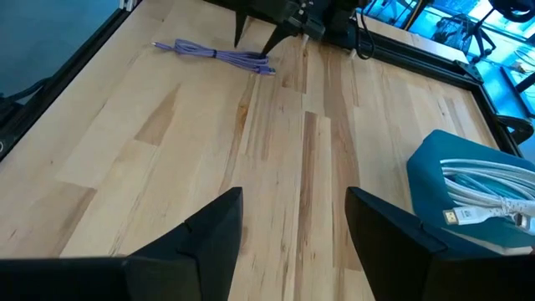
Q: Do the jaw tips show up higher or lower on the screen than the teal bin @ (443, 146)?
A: Lower
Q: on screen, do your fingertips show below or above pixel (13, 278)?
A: Above
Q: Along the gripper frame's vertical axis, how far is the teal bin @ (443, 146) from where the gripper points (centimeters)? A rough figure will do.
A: Down 7 cm
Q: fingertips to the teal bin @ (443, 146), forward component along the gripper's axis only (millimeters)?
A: 262 mm
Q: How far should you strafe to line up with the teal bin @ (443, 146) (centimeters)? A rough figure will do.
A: Right 23 cm
